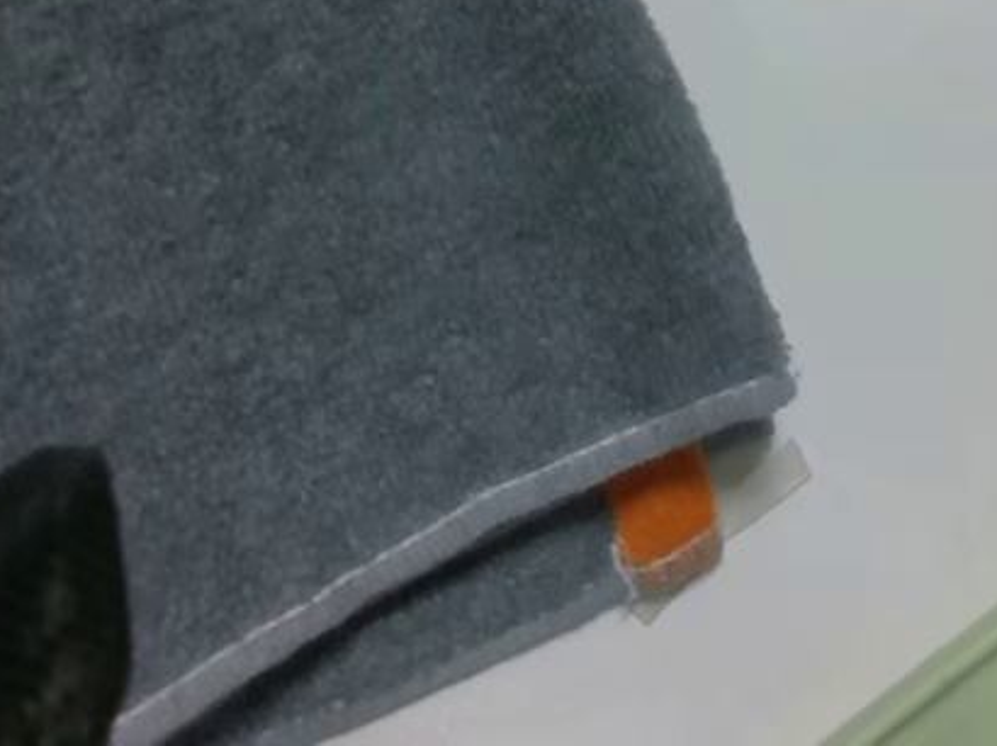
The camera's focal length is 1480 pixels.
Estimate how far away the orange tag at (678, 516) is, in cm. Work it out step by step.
Actual span ≈ 1.7 cm
Endpoints: (616, 529), (716, 509)
Span in the image = √((716 - 616)² + (529 - 509)²) = 102 px
Distance = focal length × actual span / span in the image = 1480 × 1.7 / 102 = 24.7 cm
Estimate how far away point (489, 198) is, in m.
0.23
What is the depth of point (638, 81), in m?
0.23
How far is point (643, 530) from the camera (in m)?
0.24
